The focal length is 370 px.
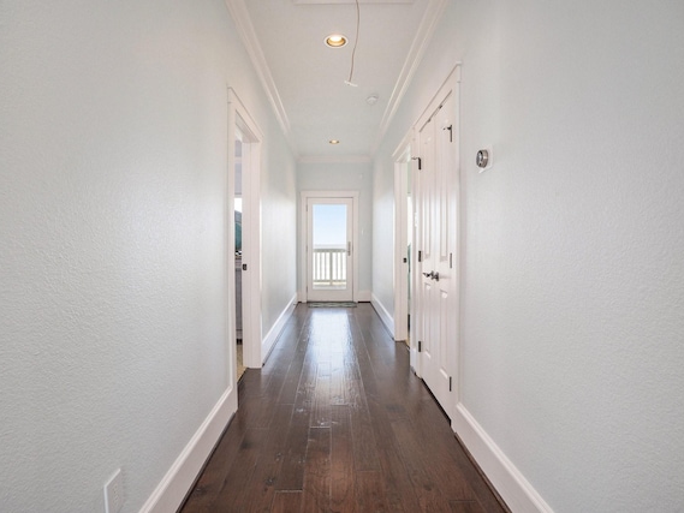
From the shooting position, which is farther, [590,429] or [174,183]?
[174,183]

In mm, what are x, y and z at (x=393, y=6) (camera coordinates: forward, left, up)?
(2514, -344, 1676)

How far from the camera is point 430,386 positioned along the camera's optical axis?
2.82 metres

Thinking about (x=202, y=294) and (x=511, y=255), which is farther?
(x=202, y=294)

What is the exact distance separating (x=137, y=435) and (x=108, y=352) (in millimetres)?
359

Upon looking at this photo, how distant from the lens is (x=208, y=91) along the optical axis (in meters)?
2.01

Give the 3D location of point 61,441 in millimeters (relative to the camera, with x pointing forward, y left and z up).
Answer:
(895, 685, -452)

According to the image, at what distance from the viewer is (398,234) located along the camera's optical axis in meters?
4.31

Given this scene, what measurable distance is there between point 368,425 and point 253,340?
1.41 meters

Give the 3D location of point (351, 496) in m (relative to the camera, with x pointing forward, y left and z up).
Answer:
(1.65, -0.04, -1.06)

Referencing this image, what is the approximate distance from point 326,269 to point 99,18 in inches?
245

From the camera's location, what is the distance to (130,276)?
4.02 ft

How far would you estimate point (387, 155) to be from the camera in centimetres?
495

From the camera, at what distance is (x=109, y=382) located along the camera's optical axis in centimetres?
110

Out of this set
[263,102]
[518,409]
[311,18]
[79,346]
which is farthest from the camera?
[263,102]

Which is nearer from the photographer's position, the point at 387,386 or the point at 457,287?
the point at 457,287

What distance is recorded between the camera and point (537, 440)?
4.57ft

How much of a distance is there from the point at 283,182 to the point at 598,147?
436 centimetres

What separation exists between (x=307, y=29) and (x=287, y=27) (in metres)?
0.14

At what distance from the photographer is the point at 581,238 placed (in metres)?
1.15

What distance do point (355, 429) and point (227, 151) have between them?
74.9 inches

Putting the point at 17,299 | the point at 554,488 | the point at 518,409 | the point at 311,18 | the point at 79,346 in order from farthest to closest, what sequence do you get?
the point at 311,18
the point at 518,409
the point at 554,488
the point at 79,346
the point at 17,299

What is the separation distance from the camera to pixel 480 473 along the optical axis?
5.98 ft
